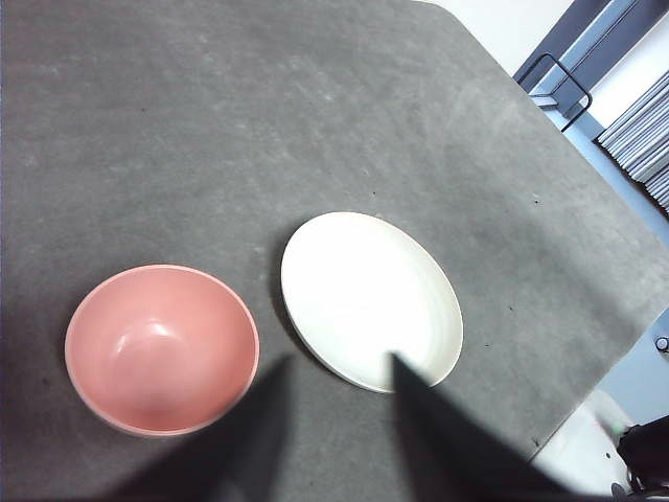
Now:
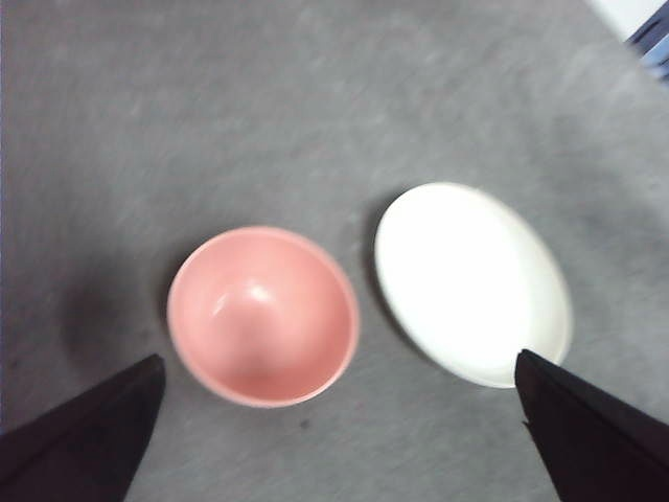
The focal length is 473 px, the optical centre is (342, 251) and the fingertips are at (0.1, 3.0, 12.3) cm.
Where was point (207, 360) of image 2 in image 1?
[108, 399]
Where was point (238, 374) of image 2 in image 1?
[142, 410]
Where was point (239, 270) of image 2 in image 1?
[141, 308]
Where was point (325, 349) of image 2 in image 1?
[231, 375]
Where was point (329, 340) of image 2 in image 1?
[235, 365]
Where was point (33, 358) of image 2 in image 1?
out of view
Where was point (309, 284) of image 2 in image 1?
[215, 315]
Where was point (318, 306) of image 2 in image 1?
[223, 335]
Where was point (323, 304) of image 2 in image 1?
[229, 333]
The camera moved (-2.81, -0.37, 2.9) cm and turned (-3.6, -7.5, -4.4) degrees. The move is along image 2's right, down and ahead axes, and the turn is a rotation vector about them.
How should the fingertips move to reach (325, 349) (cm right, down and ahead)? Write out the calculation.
Match in image 1: (231, 375)
Lens distortion: small
Corrected for the turn = (231, 375) rotated by (3.6, 7.5, 4.4) degrees = (288, 335)
Parallax in x = 288 - 325 = -37 px
Pixels from centre = 288 - 342 = -54 px
Depth = (focal length * move right - pixels from centre * move ahead) / parallax = (473 * (-2.81) - (-54) * 2.9) / (-37) = (-1329.13 - (-156.6)) / (-37) = -1172.53 / (-37) = 31.7 cm
Right of the camera = (x - centre x) * depth / focal length = (325 - 342) * 31.7 / 473 = -1.1 cm
Down from the camera = (y - centre y) * depth / focal length = (349 - 251) * 31.7 / 473 = 6.6 cm
From the fingertips = (right, down, depth) - fingertips = (-1.1, 6.6, 31.7) - (0.1, 3.0, 12.3) = (-1.2, 3.6, 19.4) cm
Between the fingers? no
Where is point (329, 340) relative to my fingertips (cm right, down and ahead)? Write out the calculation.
Match in image 1: (235, 365)
Lens distortion: small
Corrected for the turn = (235, 365) rotated by (3.6, 7.5, 4.4) degrees = (292, 326)
Parallax in x = 292 - 329 = -37 px
Pixels from centre = 292 - 342 = -50 px
Depth = (focal length * move right - pixels from centre * move ahead) / parallax = (473 * (-2.81) - (-50) * 2.9) / (-37) = (-1329.13 - (-145)) / (-37) = -1184.13 / (-37) = 32.0 cm
Right of the camera = (x - centre x) * depth / focal length = (329 - 342) * 32.0 / 473 = -0.9 cm
Down from the camera = (y - centre y) * depth / focal length = (340 - 251) * 32.0 / 473 = 6.0 cm
From the fingertips = (right, down, depth) - fingertips = (-0.9, 6.0, 32.0) - (0.1, 3.0, 12.3) = (-1.0, 3.0, 19.7) cm
Between the fingers? no
